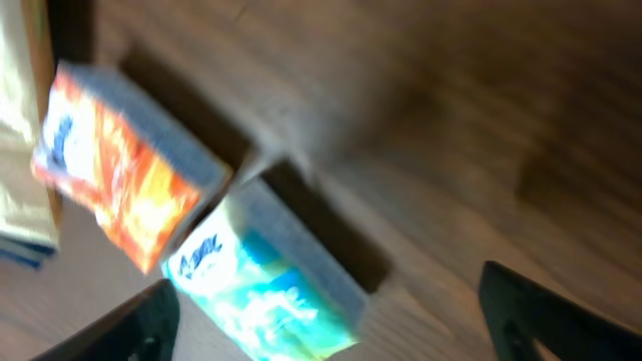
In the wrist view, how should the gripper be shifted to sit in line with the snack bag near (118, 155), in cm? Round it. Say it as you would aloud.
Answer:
left eight centimetres; up three centimetres
